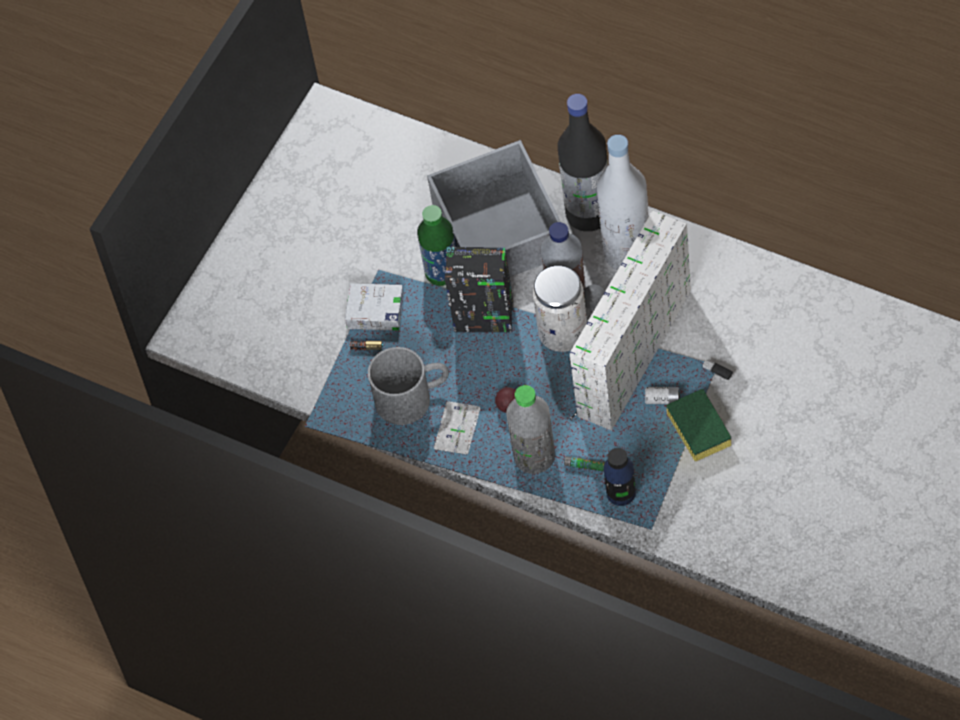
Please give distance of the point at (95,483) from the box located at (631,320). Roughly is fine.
approximately 3 ft
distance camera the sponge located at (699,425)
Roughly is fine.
approximately 16 ft
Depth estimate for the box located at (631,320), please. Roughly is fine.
approximately 16 ft
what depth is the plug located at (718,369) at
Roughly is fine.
approximately 16 ft
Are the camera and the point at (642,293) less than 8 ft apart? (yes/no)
no
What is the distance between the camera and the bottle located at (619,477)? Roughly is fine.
approximately 16 ft
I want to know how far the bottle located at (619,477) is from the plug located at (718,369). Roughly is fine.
approximately 1 ft
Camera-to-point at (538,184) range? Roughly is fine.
approximately 17 ft
